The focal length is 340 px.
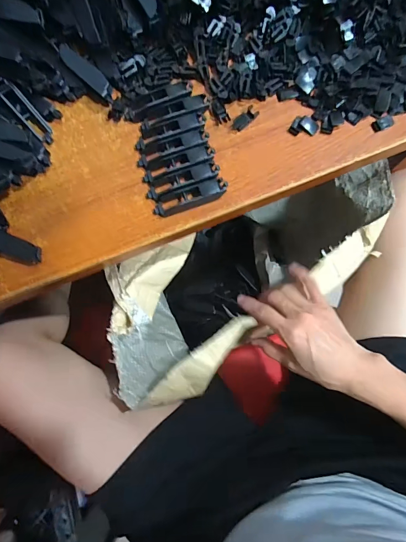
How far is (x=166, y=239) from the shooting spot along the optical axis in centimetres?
34.7

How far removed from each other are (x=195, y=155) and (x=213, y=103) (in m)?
0.064

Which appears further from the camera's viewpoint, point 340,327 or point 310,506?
point 340,327

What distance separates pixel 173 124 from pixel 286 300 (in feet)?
0.709

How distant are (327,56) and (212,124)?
0.137 metres

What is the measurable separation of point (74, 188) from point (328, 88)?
279 mm

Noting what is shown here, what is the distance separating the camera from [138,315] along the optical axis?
39.9cm

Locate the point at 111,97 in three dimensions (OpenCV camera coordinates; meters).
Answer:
(-0.096, -0.183, 0.358)

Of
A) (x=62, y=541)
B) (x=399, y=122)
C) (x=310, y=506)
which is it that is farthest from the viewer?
(x=62, y=541)

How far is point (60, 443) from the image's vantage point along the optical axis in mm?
362

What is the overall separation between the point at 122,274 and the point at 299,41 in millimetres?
322

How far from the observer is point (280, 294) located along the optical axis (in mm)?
371

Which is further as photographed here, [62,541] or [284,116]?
[62,541]

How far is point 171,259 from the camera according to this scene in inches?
16.89

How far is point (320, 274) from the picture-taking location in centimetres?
40.7

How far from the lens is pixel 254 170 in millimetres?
348

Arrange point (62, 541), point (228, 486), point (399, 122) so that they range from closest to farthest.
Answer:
point (399, 122) → point (228, 486) → point (62, 541)

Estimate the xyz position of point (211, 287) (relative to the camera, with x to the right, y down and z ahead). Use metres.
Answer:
(0.017, 0.032, 0.659)

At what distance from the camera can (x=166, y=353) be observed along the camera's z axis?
48.9cm

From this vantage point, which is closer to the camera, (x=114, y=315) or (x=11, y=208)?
(x=11, y=208)

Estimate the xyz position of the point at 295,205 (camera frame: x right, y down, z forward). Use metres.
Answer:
(0.153, -0.108, 0.567)

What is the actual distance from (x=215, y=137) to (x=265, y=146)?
0.172 feet

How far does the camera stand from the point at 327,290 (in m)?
0.403
